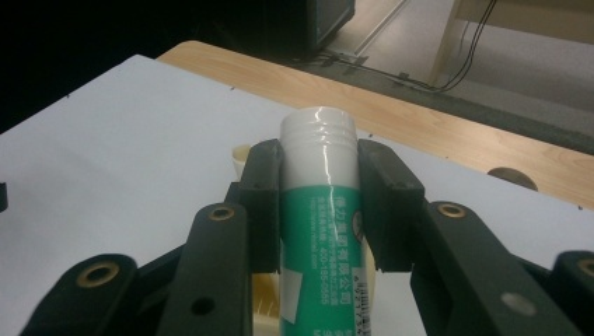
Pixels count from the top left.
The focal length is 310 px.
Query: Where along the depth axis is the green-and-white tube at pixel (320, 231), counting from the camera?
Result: 8.7 centimeters
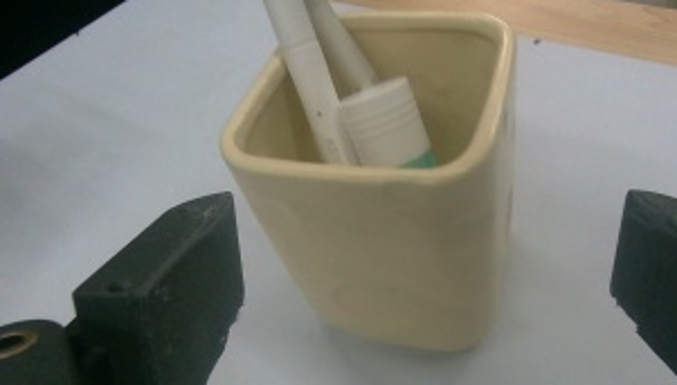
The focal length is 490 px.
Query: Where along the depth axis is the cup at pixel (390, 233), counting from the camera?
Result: 13.9 centimeters
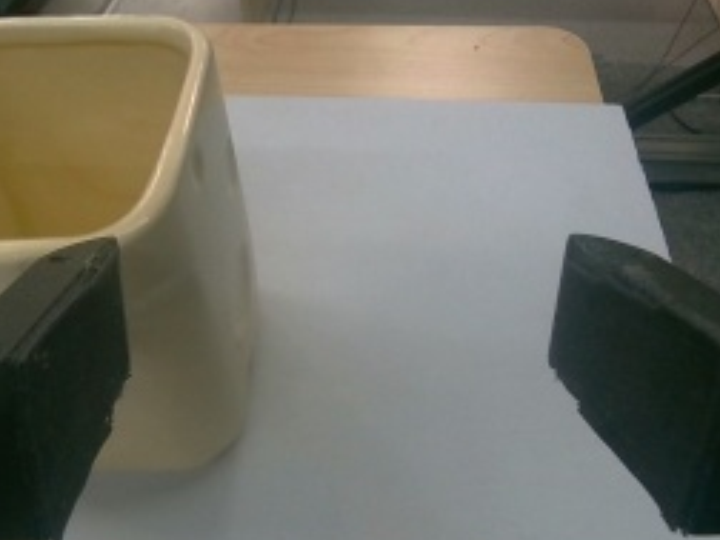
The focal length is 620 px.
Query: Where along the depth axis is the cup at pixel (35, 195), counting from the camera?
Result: 19.4 centimeters
